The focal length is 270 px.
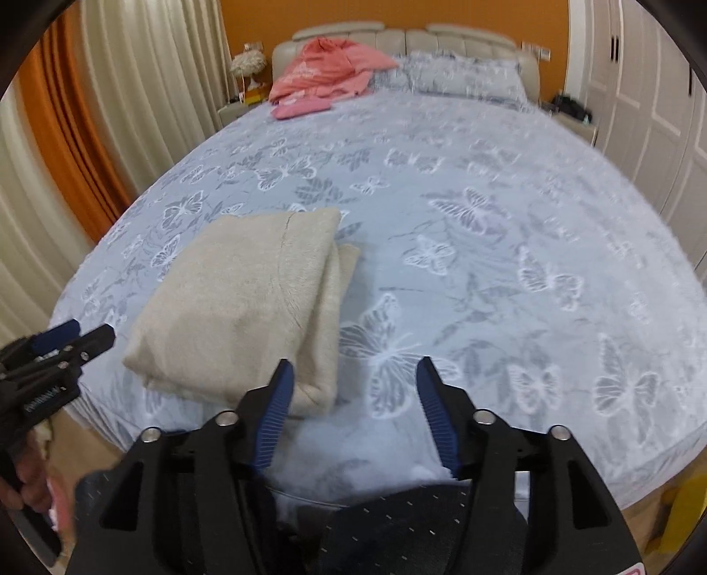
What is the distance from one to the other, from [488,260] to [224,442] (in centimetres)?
37.7

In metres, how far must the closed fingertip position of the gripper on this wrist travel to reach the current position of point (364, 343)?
0.164

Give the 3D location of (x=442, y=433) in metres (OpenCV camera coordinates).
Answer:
(0.028, 0.044, 0.077)

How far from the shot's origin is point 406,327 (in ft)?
0.984

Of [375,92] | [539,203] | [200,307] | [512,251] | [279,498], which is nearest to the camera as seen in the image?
[279,498]

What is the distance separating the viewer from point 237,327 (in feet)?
0.792

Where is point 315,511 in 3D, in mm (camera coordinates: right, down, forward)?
(-37, 198, 195)

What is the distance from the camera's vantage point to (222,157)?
714 millimetres

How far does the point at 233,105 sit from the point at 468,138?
6.191ft

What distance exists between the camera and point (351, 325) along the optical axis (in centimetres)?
30.7

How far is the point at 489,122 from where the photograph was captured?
773mm

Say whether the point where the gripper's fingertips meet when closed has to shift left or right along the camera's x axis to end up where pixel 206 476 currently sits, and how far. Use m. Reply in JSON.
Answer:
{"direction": "left", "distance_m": 0.038}

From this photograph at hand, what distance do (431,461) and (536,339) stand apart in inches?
7.36

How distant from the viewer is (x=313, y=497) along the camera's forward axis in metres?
0.202

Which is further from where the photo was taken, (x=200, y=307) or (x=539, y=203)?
(x=539, y=203)

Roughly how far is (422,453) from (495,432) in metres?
0.184

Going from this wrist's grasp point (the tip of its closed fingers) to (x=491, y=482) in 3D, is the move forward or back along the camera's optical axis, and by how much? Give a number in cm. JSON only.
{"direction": "back", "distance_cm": 8.2}

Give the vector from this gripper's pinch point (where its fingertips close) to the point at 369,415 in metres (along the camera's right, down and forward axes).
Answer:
(0.012, 0.076, 0.115)

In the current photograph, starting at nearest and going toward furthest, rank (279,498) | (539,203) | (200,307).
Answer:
(279,498) < (200,307) < (539,203)

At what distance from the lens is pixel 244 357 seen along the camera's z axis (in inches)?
8.86

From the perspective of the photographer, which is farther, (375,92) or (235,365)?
(375,92)

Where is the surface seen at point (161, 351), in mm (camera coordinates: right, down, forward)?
(-197, 55, 224)

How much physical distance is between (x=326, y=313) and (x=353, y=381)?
74mm

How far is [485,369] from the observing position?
0.258m

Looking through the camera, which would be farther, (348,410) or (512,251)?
(512,251)

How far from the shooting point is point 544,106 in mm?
1251

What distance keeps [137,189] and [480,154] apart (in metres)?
1.664
